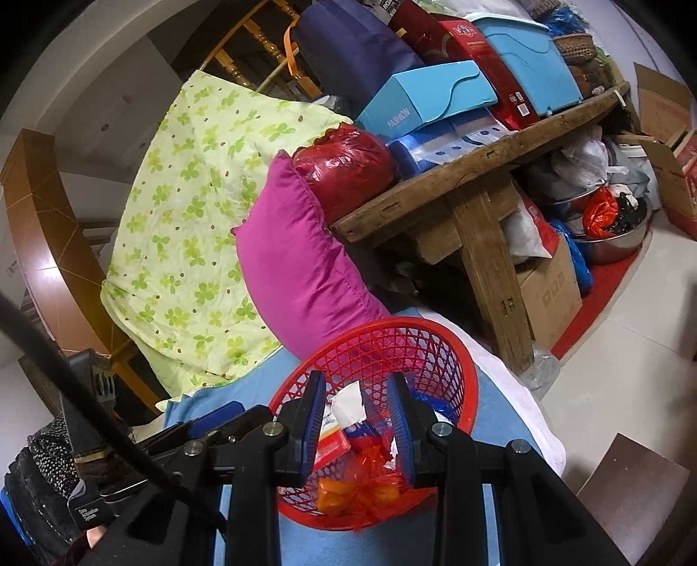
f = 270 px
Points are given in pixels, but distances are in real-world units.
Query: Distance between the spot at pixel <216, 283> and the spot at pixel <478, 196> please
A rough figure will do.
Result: About 106 centimeters
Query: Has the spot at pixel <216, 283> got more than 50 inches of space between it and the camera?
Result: No
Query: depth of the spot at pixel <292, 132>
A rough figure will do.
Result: About 57 centimeters
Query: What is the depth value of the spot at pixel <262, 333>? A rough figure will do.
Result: About 101 centimeters
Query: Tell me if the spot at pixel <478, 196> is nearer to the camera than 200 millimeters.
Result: No
